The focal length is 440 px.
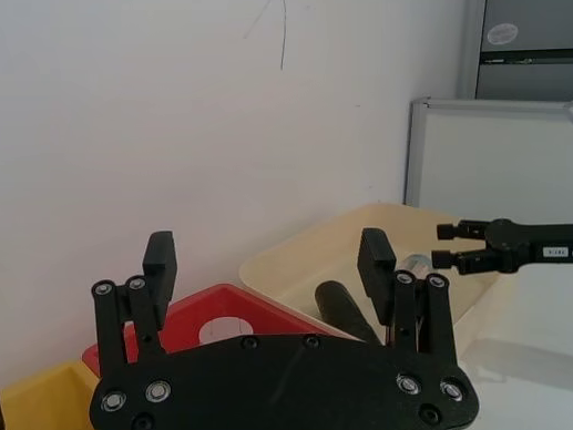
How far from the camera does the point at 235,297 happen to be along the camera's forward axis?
0.538m

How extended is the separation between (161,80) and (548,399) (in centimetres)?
57.5

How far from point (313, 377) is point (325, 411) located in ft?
0.034

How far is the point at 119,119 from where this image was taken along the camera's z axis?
448mm

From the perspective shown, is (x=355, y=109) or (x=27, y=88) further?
(x=355, y=109)

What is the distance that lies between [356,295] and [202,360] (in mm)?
596

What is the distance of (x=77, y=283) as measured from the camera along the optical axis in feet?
1.441

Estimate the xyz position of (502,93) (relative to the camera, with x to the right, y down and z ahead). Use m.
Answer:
(0.575, -0.324, 1.179)

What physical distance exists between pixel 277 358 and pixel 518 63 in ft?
4.126

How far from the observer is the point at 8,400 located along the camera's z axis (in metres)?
0.349

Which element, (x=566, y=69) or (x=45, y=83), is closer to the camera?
(x=45, y=83)

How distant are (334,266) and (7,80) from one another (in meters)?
0.566

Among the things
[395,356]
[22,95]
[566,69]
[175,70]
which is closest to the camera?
[395,356]

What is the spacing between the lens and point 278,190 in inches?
27.51

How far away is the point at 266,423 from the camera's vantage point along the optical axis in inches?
4.28

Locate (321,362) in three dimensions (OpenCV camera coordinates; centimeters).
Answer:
(1.0, 4.2, 12.5)

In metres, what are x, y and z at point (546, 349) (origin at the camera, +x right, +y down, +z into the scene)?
(0.354, 0.183, 0.617)

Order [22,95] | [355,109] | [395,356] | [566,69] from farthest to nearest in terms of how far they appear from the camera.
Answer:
[566,69], [355,109], [22,95], [395,356]

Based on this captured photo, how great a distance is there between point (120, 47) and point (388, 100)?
2.046 ft

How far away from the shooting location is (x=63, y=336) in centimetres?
43.5

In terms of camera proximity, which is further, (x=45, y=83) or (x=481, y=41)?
(x=481, y=41)

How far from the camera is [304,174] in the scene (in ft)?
2.428

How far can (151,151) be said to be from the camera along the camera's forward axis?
488 mm
